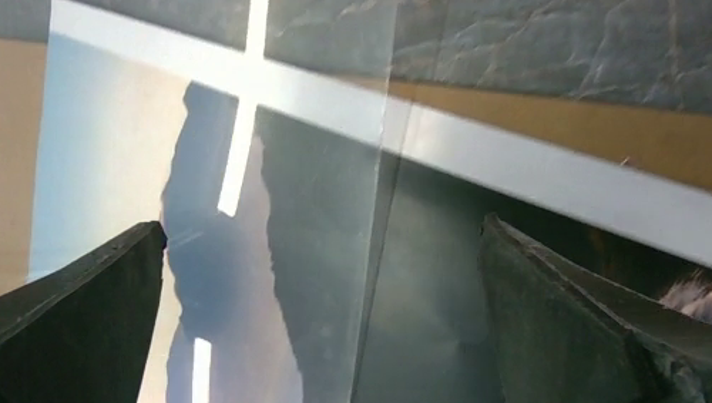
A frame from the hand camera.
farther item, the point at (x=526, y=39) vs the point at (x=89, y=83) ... The point at (x=89, y=83).
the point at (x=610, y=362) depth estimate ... 83 millimeters.
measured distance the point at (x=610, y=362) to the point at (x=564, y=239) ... 89 millimeters.
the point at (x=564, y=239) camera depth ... 169 millimeters.
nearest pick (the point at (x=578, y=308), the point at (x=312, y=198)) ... The point at (x=578, y=308).
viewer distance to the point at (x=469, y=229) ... 182 millimeters.
